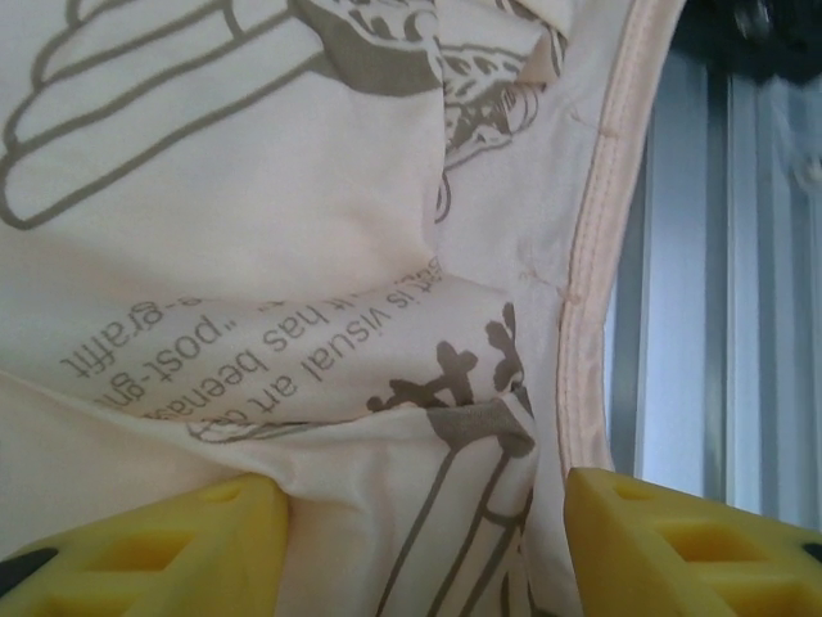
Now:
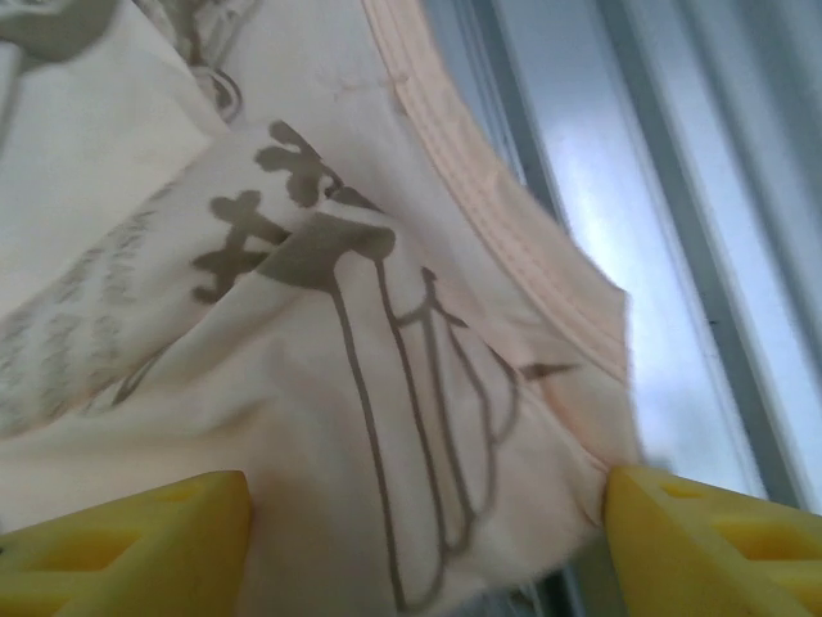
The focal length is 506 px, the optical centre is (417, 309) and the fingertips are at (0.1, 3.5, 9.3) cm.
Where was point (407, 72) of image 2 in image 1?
[581, 298]
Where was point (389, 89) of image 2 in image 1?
[561, 299]
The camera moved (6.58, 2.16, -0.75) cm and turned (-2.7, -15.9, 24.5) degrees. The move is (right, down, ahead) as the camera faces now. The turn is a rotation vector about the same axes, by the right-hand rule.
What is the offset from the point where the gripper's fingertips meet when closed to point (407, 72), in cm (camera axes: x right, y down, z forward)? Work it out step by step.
In image 1: (581, 298)
Lens distortion: small
Corrected for the turn = (581, 298) rotated by (2.7, 15.9, -24.5) degrees = (724, 162)
Shift in x = 724 - 407 = 317 px
Pixels from centre = 724 - 417 = 307 px
Depth = (focal length * move right - pixels from centre * move ahead) / shift = (506 * 6.58 - 307 * (-0.75)) / 317 = (3329.48 - (-230.25)) / 317 = 3559.73 / 317 = 11.2 cm
Right of the camera = (x - centre x) * depth / focal length = (407 - 417) * 11.2 / 506 = -0.2 cm
Down from the camera = (y - centre y) * depth / focal length = (72 - 309) * 11.2 / 506 = -5.2 cm
From the fingertips = (right, down, depth) - fingertips = (-0.2, -5.2, 11.2) - (0.1, 3.5, 9.3) = (-0.3, -8.7, 1.9) cm
Would the fingertips close on that exact spot? no
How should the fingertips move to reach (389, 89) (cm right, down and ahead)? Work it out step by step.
In image 1: (561, 299)
Lens distortion: small
Corrected for the turn = (561, 299) rotated by (2.7, 15.9, -24.5) degrees = (701, 174)
Shift in x = 701 - 389 = 312 px
Pixels from centre = 701 - 417 = 284 px
Depth = (focal length * move right - pixels from centre * move ahead) / shift = (506 * 6.58 - 284 * (-0.75)) / 312 = (3329.48 - (-213)) / 312 = 3542.48 / 312 = 11.4 cm
Right of the camera = (x - centre x) * depth / focal length = (389 - 417) * 11.4 / 506 = -0.6 cm
Down from the camera = (y - centre y) * depth / focal length = (89 - 309) * 11.4 / 506 = -5.0 cm
From the fingertips = (right, down, depth) - fingertips = (-0.6, -5.0, 11.4) - (0.1, 3.5, 9.3) = (-0.7, -8.5, 2.1) cm
Would the fingertips close on that exact spot? no
